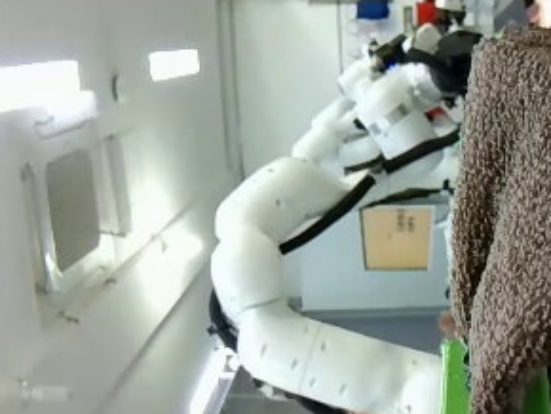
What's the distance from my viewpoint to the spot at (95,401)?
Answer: About 3.11 m
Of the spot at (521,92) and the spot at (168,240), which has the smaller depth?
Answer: The spot at (521,92)
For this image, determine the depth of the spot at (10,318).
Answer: About 2.51 m
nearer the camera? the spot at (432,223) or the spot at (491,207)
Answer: The spot at (491,207)
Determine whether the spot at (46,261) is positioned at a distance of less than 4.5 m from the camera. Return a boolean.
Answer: True
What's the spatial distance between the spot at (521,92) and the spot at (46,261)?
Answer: About 2.81 m
